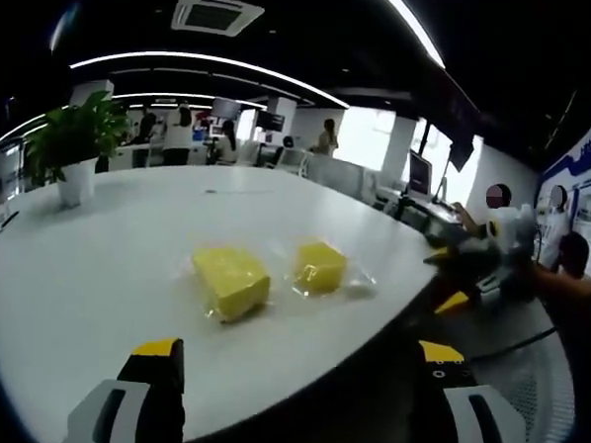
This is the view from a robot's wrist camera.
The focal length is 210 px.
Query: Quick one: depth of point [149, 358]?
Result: approx. 0.07 metres
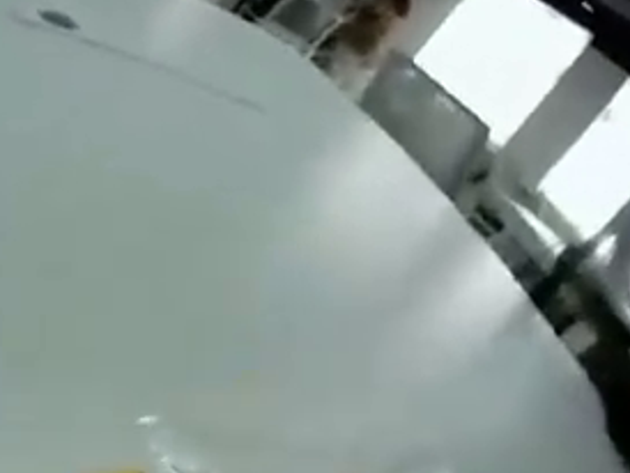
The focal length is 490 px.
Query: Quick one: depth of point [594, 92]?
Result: approx. 4.31 metres
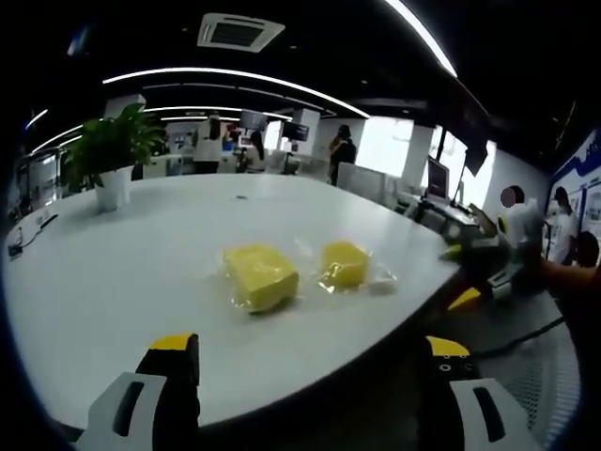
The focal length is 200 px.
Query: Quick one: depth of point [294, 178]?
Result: approx. 1.23 metres
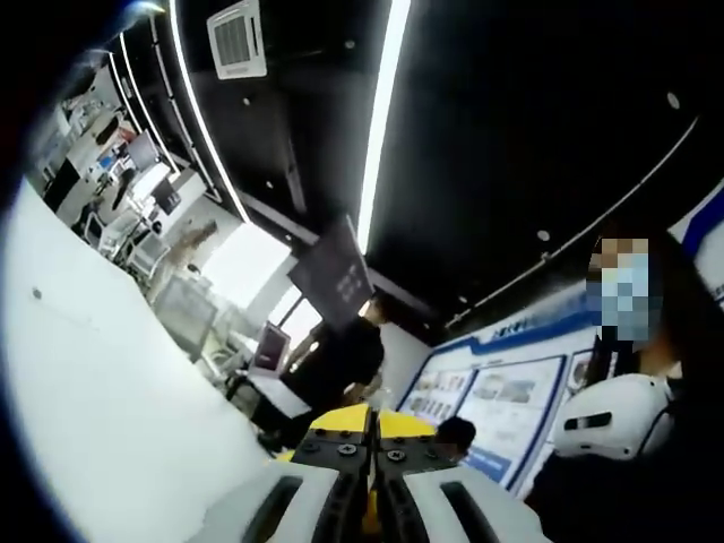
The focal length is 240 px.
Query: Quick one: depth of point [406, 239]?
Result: approx. 3.08 metres
